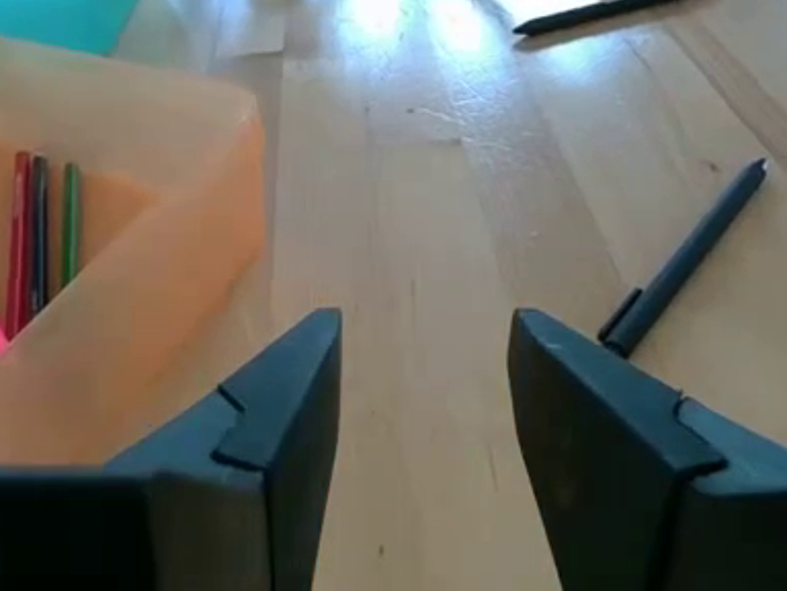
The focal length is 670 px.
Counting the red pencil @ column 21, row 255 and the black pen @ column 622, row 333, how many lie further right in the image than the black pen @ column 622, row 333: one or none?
None
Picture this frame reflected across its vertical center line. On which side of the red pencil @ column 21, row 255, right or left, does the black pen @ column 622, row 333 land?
Left
